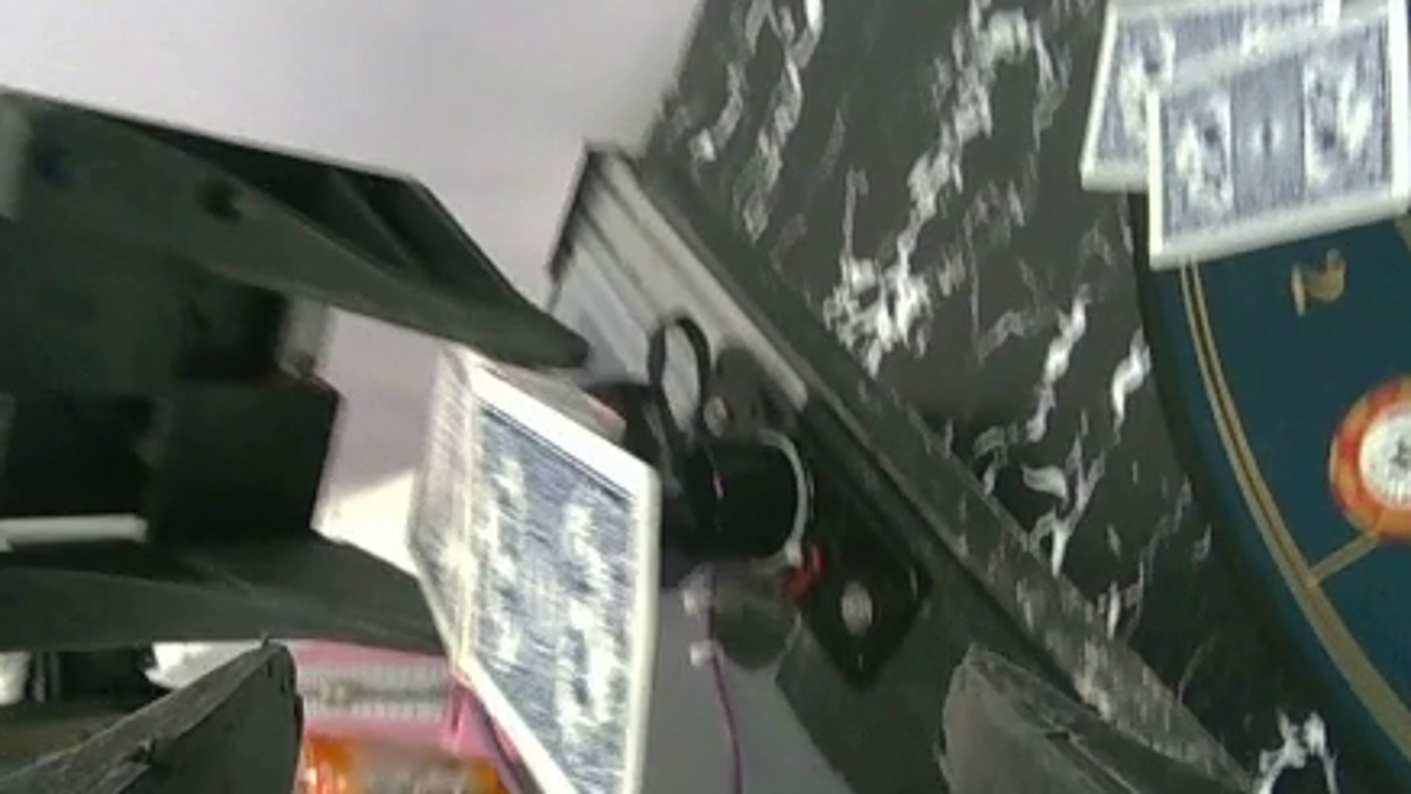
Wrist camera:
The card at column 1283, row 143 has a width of 84 mm.
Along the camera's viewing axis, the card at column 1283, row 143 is 394 mm out.
